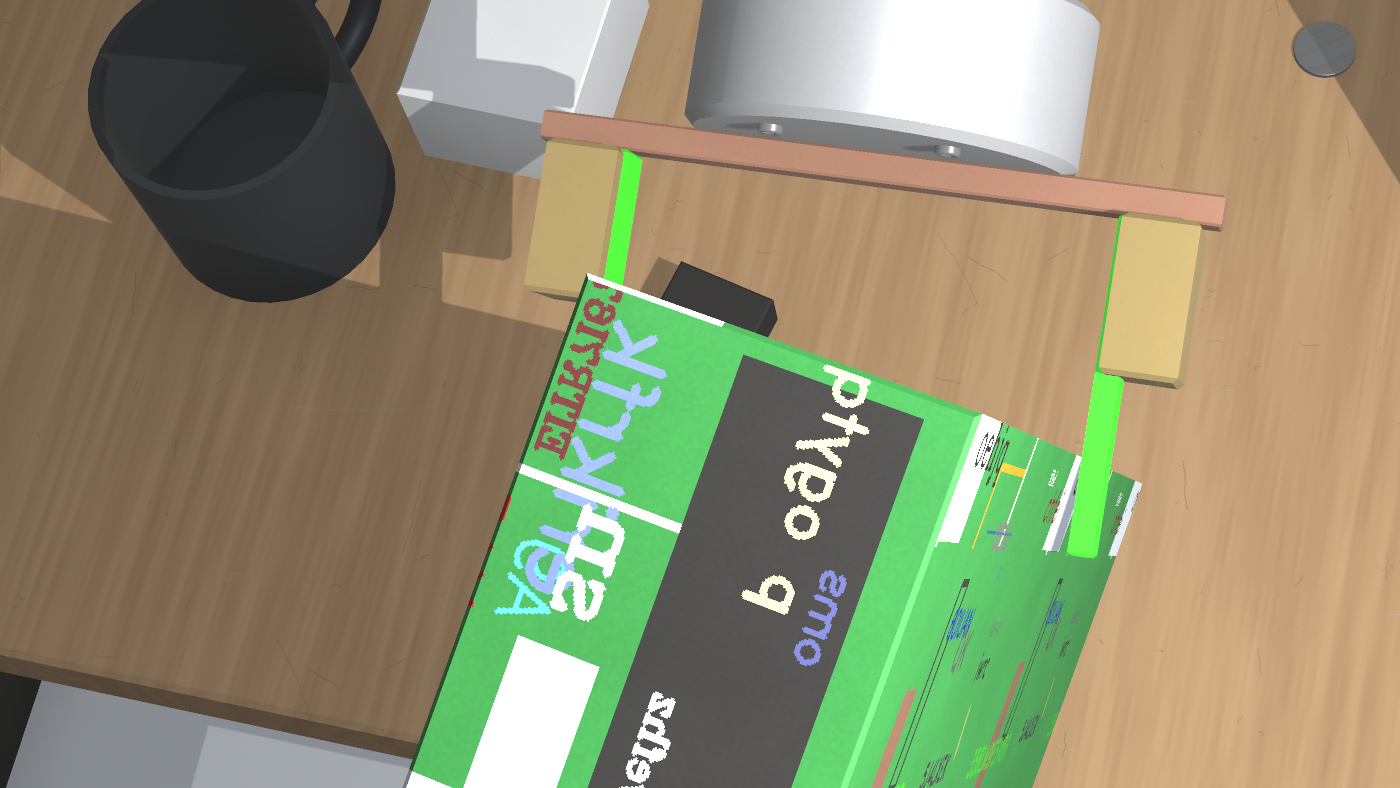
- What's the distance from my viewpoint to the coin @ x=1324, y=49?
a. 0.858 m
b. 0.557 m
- a
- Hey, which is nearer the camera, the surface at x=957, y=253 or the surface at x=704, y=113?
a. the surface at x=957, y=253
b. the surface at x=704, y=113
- b
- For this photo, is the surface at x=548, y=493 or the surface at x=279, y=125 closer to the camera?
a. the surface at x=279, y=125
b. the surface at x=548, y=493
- b
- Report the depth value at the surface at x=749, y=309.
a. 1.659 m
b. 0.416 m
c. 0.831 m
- c
